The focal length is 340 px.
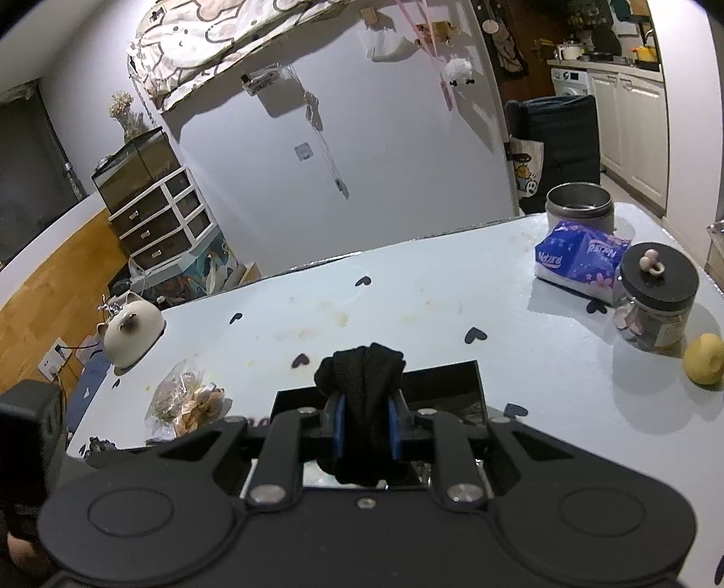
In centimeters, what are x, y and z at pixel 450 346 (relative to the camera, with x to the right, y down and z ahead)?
(9.7, 3.9, 39.5)

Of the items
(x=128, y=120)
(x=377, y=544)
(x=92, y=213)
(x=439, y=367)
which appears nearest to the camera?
(x=377, y=544)

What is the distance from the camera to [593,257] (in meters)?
0.34

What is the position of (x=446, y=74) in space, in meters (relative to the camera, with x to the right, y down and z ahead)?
(0.240, -0.749, 0.836)

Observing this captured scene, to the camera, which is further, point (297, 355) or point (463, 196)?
point (463, 196)

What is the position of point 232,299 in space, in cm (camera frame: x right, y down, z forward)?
(-29.8, -3.3, 69.2)

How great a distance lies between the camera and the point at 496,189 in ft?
3.63

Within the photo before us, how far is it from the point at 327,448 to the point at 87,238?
1690 mm

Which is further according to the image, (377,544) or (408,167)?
(408,167)

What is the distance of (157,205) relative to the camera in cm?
100.9

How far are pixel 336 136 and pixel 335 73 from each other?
232 mm

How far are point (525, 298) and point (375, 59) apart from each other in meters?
0.92

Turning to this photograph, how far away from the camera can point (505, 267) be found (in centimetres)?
46.5

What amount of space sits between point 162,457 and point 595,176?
1.50 meters

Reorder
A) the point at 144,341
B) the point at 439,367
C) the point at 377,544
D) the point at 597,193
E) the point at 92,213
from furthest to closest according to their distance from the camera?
1. the point at 92,213
2. the point at 144,341
3. the point at 597,193
4. the point at 439,367
5. the point at 377,544

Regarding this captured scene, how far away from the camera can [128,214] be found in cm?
101.7

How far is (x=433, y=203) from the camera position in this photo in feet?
3.83

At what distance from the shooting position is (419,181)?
44.19 inches

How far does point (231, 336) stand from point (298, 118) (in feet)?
2.74

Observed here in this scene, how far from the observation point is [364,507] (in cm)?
5.3

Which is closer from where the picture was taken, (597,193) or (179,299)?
(597,193)

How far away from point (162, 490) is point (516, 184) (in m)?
1.34

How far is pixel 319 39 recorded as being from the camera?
803 mm
